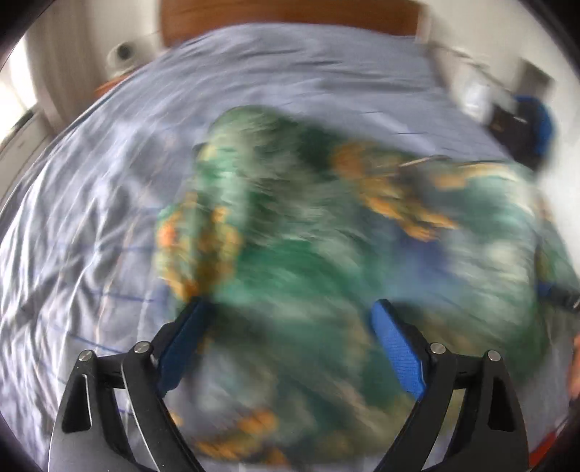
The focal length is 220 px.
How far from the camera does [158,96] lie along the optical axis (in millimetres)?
404

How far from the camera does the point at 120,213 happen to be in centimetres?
21.8

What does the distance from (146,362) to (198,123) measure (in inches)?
14.80

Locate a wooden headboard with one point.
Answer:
(290, 14)

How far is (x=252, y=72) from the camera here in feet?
1.664

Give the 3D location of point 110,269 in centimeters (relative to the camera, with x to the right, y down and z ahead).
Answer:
(-18.6, 2.8, 18.0)

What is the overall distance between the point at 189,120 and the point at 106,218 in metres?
0.230

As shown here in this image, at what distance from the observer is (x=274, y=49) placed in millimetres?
723

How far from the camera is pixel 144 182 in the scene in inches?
9.69

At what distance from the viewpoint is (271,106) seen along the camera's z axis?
0.370 meters

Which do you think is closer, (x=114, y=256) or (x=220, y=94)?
(x=114, y=256)

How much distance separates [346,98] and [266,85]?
0.194 metres

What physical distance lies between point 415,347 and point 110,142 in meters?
0.515

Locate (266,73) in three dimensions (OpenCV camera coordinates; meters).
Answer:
(-0.058, -0.479, 0.502)

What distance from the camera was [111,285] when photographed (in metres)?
0.171

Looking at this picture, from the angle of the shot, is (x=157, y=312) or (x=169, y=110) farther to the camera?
(x=169, y=110)

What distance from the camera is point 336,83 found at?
47.3 centimetres

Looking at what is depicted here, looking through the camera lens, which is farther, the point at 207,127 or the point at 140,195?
the point at 207,127
